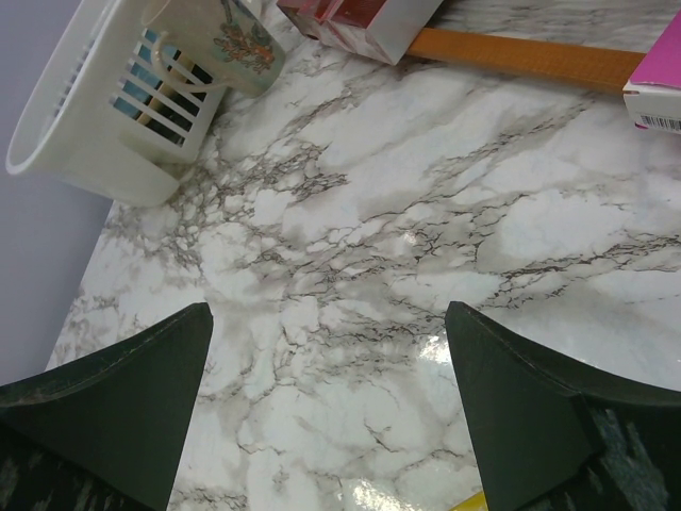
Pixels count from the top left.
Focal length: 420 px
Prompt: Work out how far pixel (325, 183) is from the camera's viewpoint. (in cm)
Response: 37.5

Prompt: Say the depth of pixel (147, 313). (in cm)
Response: 50.2

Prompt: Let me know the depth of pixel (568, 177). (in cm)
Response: 23.9

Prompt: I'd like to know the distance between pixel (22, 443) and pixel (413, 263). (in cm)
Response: 24.4

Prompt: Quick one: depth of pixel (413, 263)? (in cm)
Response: 28.6

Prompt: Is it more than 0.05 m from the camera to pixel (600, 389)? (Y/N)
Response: Y

